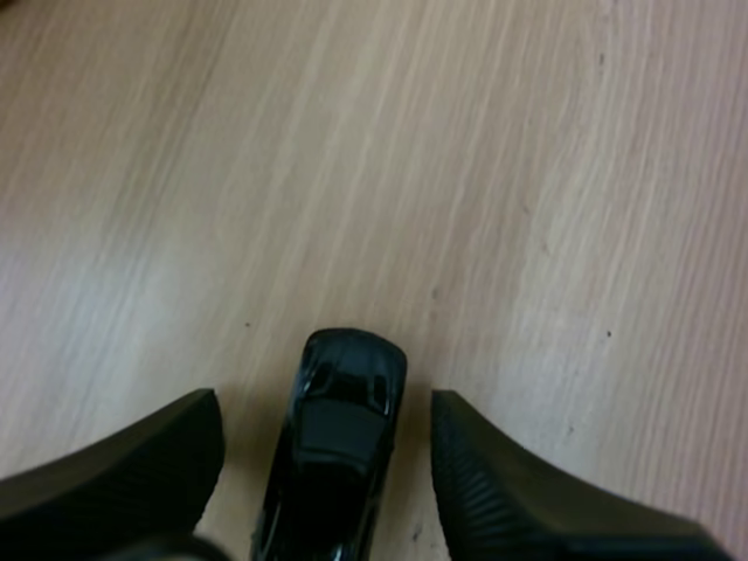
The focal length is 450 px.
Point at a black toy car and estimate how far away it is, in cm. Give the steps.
Location: (333, 450)
Opposite edges: (279, 439), (387, 463)
Span in the image = sqrt((387 - 279)^2 + (463 - 439)^2) = 111 px
Physical span: about 2.6 cm
Distance = focal length * physical span / span in the image = 450 * 2.6 / 111 = 10.5 cm
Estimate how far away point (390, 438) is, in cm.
11.1
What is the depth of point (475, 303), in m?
0.131
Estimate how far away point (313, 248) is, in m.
0.130
